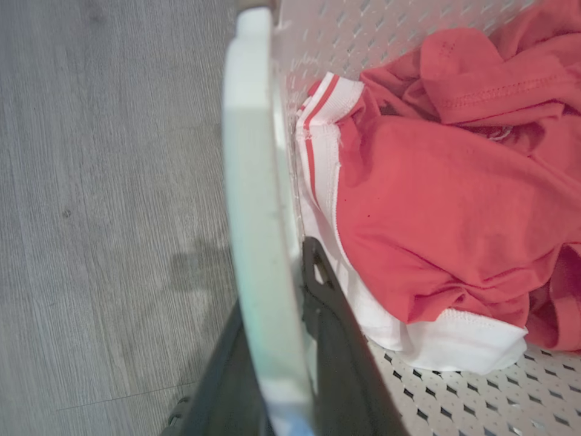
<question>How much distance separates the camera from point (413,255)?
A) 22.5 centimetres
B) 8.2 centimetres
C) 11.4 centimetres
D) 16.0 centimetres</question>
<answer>D)</answer>
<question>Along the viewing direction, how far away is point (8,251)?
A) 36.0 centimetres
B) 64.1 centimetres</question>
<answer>A)</answer>
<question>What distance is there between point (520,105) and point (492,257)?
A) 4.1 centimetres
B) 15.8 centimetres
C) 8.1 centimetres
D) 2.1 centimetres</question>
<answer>C)</answer>
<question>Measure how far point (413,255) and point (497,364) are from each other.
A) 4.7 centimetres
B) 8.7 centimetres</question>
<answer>B)</answer>
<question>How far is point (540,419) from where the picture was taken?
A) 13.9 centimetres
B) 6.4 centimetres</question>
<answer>A)</answer>
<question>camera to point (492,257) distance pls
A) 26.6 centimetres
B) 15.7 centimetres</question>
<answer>B)</answer>
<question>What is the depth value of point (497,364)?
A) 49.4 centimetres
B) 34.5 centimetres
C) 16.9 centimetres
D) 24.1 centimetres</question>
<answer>C)</answer>
